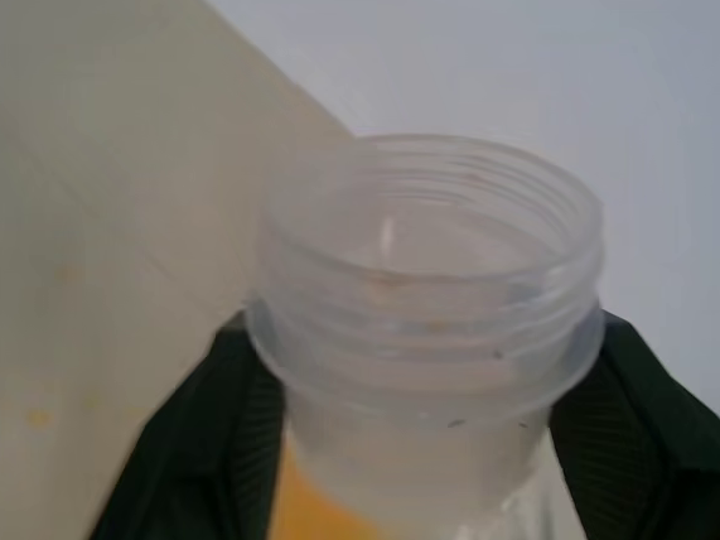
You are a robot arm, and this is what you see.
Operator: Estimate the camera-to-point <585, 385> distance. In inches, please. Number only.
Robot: 2.8
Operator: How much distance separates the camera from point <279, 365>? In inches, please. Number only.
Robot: 2.9
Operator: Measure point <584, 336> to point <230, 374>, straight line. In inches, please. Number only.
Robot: 2.0
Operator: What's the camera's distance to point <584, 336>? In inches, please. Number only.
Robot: 2.7
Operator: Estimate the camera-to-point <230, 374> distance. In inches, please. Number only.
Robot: 2.7
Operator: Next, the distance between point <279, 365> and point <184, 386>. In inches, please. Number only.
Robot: 0.5
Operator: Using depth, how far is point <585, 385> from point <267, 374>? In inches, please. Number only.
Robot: 1.8
